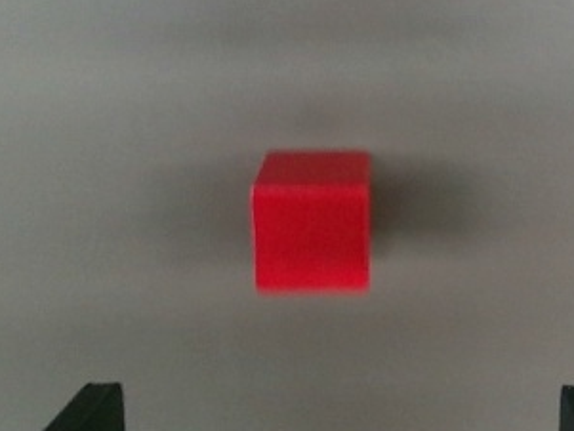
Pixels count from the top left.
[request] Set the gripper width for the red block at (311,191): how wide is it?
[1] 231 mm [2] 503 mm [3] 48 mm [4] 106 mm
[reply] [3] 48 mm
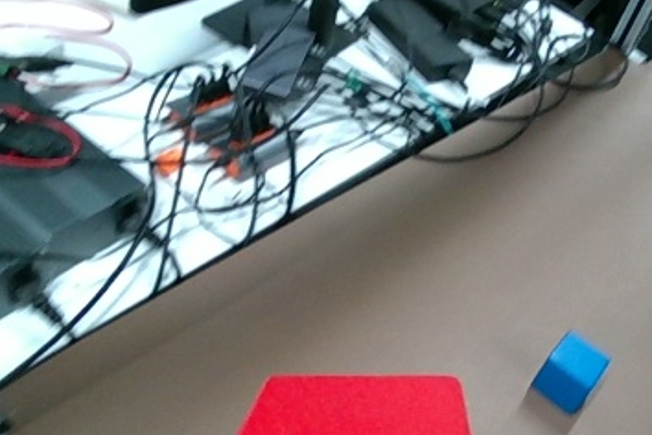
[request] Set the gripper width for the blue cube: how wide is it?
[1] 90 mm [2] 47 mm
[reply] [2] 47 mm
